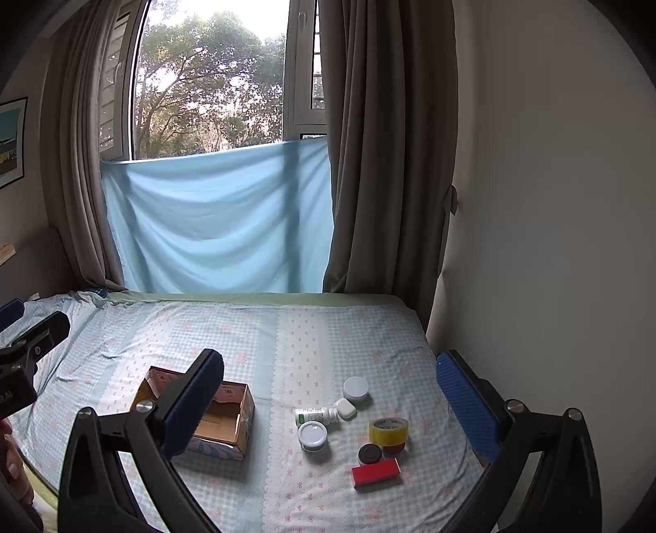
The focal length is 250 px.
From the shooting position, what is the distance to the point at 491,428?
61 mm

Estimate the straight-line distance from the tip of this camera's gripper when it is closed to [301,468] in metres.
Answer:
0.52

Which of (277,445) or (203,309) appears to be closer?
(277,445)

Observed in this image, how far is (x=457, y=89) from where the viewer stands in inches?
25.08

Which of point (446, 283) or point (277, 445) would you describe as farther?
point (446, 283)

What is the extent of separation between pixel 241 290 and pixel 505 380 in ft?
4.09

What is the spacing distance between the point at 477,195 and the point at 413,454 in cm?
80.9

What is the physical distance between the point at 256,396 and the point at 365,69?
3.549 feet

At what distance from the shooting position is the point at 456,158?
31.83 inches

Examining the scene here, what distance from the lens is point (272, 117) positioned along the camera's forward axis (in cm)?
91.8

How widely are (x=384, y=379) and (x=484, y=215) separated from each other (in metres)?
0.61

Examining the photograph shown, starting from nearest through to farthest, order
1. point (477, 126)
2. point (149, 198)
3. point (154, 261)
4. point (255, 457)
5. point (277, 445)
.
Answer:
point (255, 457), point (277, 445), point (477, 126), point (149, 198), point (154, 261)

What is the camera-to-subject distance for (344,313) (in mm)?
939

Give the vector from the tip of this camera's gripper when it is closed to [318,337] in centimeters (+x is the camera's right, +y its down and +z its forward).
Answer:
(-3.6, 15.6, 71.6)

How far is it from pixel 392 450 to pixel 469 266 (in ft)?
2.14

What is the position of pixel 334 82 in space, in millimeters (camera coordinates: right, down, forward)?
(21, -707, 692)

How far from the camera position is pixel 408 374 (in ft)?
2.30

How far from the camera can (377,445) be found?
47.7cm

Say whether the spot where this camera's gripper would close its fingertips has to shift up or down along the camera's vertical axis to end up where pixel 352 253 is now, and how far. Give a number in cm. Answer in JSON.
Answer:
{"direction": "up", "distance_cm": 14.1}

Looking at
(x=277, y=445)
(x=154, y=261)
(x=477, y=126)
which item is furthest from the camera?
(x=154, y=261)

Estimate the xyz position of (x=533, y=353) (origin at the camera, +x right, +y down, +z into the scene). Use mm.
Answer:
(529, 189, 470)

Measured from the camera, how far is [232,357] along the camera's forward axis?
2.463ft

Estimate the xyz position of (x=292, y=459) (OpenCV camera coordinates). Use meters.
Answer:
(-0.086, 0.423, 0.482)

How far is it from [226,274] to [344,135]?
0.89 m

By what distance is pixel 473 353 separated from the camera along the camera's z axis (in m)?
0.75

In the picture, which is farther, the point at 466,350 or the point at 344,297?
the point at 344,297

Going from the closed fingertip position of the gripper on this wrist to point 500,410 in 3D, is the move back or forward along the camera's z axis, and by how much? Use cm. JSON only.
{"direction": "back", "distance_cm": 6.6}
